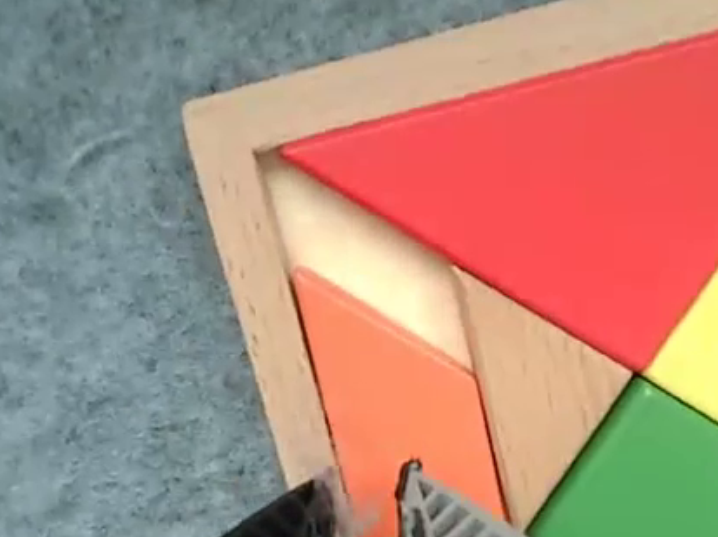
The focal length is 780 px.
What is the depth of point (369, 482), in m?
0.133
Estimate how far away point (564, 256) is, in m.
0.123
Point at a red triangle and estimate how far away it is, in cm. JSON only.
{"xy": [595, 190], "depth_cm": 12.1}
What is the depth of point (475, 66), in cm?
11.7
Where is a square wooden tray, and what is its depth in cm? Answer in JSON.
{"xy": [235, 129], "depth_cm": 12.0}
